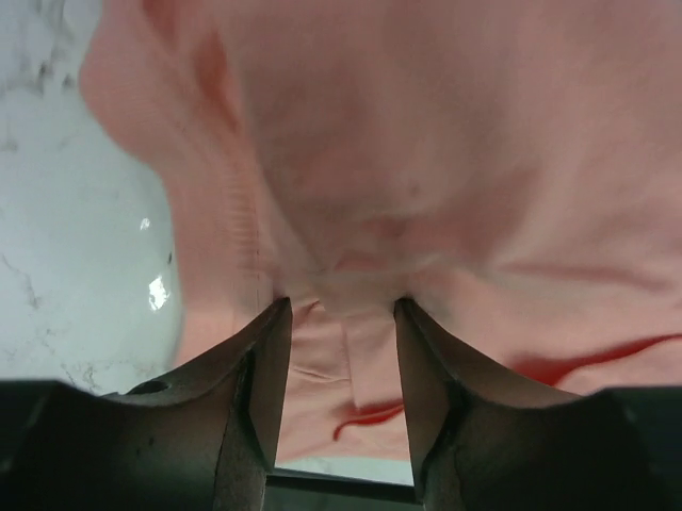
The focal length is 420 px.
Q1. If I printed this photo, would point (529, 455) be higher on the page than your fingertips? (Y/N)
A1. N.

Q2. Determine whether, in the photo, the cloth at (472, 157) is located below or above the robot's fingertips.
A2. Above.

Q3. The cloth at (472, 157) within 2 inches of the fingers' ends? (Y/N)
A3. N.

